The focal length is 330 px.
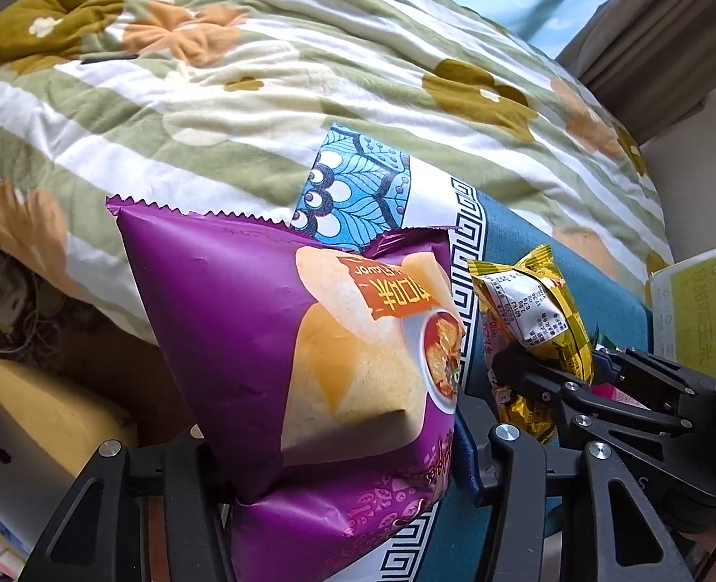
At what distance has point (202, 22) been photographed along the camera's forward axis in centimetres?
43.6

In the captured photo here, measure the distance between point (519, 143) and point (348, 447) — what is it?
2.048 feet

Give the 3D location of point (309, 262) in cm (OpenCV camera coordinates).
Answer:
(-1.1, -0.6, 7.3)

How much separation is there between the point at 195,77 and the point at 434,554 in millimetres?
636

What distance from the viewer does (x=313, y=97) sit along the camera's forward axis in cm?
43.4

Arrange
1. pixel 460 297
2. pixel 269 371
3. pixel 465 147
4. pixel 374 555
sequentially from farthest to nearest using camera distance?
1. pixel 465 147
2. pixel 460 297
3. pixel 374 555
4. pixel 269 371

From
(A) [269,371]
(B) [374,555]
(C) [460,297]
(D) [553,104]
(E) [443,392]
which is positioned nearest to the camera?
(A) [269,371]

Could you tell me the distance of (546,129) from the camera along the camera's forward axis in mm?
582

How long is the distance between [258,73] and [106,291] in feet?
1.298

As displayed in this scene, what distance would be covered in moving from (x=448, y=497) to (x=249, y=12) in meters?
0.792

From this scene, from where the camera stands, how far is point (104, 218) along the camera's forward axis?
1.069 ft

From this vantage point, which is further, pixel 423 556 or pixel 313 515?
pixel 423 556

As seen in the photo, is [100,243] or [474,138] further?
[474,138]

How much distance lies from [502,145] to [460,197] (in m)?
0.377

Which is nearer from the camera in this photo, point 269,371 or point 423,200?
point 269,371

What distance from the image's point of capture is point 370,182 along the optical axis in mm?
201

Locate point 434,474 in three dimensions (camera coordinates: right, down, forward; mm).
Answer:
(20, 49, 78)

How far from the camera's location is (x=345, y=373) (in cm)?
6.5

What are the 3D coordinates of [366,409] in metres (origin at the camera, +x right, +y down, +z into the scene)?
(0.002, 0.024, 0.065)

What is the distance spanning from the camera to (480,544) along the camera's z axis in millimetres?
159

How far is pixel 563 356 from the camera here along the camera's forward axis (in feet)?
0.442

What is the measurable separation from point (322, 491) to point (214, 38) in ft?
2.205

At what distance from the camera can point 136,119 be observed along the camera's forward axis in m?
0.350
